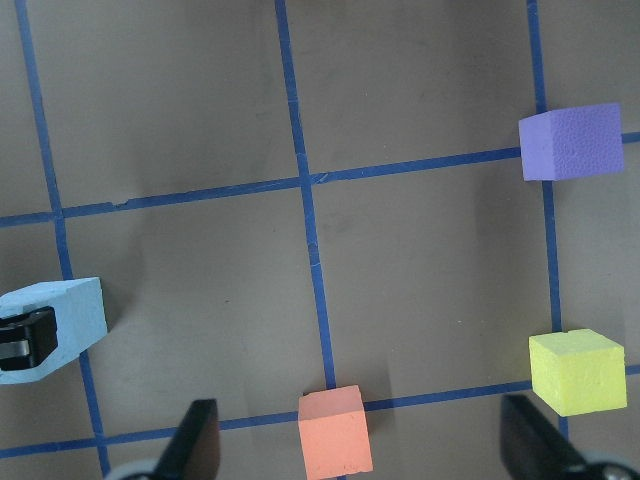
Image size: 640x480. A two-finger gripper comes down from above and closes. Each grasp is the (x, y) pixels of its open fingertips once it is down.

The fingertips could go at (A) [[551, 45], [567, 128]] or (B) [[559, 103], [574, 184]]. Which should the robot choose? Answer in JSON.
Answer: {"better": "B", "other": "finger_hits_object"}

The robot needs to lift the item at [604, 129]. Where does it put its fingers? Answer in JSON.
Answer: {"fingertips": [[564, 102], [571, 185]]}

